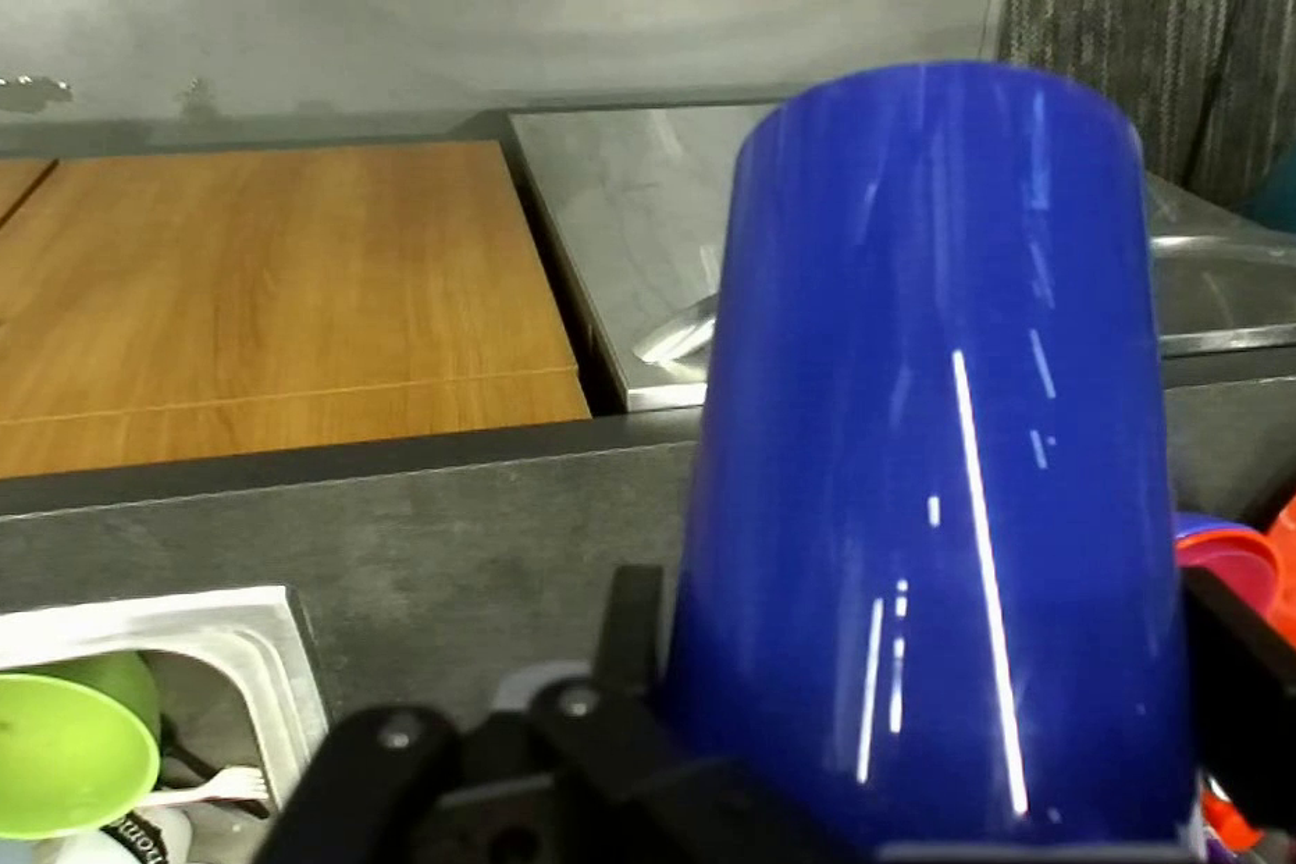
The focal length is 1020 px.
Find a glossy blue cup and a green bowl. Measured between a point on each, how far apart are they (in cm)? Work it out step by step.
Glossy blue cup: at (928, 630), depth ≈ 12.1 cm
Green bowl: at (20, 749), depth ≈ 63.9 cm
Difference in the image plane ≈ 48.5 cm
Depth difference = 63.9 - 12.1 = 51.8 cm
Total distance = sqrt(difference in the image plane^2 + depth difference^2) = sqrt(48.5^2 + 51.8^2) = 71.0 cm
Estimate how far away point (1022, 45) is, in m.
1.38
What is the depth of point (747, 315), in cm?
14.8
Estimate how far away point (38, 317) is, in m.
0.72
